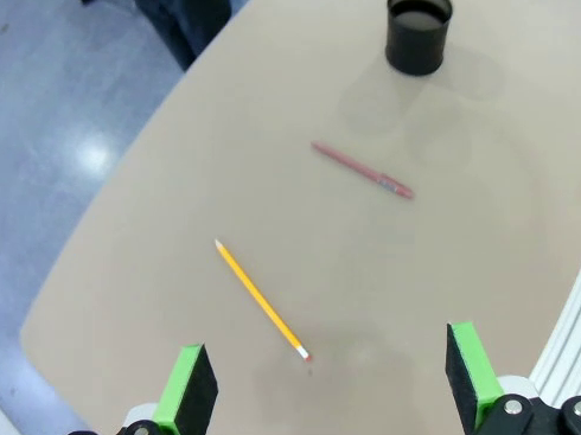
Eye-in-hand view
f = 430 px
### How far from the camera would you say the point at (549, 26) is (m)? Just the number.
0.535

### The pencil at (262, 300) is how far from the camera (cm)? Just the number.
48.9

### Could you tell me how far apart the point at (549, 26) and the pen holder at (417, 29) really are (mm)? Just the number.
274

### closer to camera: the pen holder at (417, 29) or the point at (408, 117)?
pen holder at (417, 29)

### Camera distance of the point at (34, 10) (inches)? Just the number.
88.1

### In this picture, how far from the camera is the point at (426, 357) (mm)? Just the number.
446

